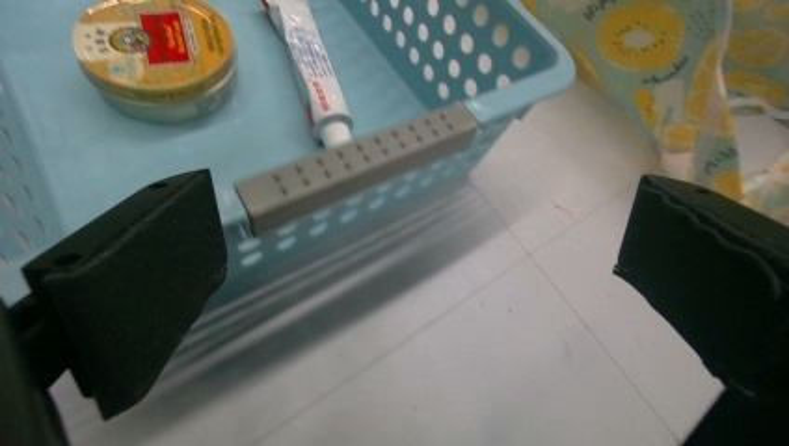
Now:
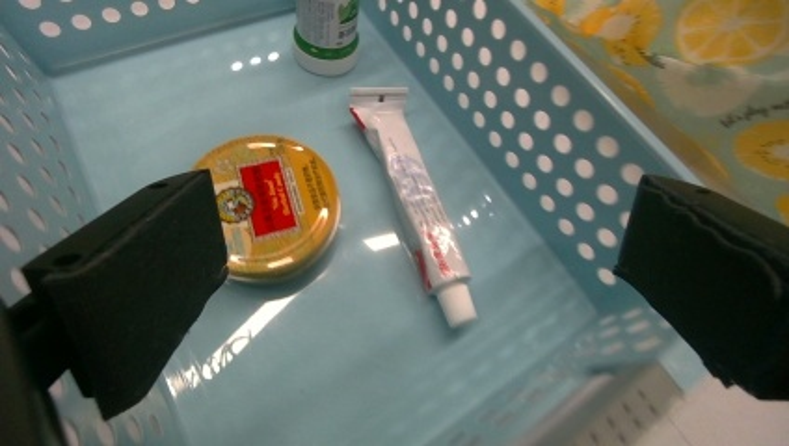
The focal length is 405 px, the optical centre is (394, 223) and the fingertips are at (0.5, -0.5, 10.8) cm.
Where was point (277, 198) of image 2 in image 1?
[174, 39]
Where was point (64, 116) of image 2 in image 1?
out of view
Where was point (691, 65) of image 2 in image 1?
out of view
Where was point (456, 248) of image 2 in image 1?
[340, 95]
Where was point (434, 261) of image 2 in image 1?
[318, 102]
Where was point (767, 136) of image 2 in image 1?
[618, 24]
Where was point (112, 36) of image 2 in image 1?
out of view
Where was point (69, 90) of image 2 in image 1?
out of view
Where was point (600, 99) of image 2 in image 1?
out of view
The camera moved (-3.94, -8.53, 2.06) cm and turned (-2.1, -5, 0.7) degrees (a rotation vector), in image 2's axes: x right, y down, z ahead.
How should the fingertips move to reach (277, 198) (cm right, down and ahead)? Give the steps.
Match in image 1: (174, 39)
Lens distortion: small
With the camera's turn undone = (174, 39) rotated by (2.1, 5, -0.7) degrees = (212, 32)
Shift in y = 32 − 198 = -166 px
Pixels from centre = 32 − 223 = -191 px
Depth = (focal length × move down − pixels from centre × move ahead) ÷ shift = (405 × (-8.53) − (-191) × 2.06) ÷ (-166) = (-3454.65 − (-393.46)) ÷ (-166) = -3061.19 ÷ (-166) = 18.4 cm
Right of the camera = (x − centre x) × depth ÷ focal length = (277 − 394) × 18.4 ÷ 405 = -5.3 cm
Down from the camera = (y − centre y) × depth ÷ focal length = (198 − 223) × 18.4 ÷ 405 = -1.1 cm
From the fingertips = (right, down, depth) − fingertips = (-5.3, -1.1, 18.4) − (0.5, -0.5, 10.8) = (-5.8, -0.6, 7.6) cm
Between the fingers? no
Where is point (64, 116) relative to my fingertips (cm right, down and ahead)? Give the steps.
Match in image 1: out of view, so can't triangulate
Depth ≈ 21.3 cm
Right of the camera ≈ -17.6 cm
Down from the camera ≈ -5.7 cm
From the fingertips = (right, down, depth) − fingertips = (-17.6, -5.7, 21.3) − (0.5, -0.5, 10.8) = (-18.1, -5.2, 10.5) cm
Between the fingers? no
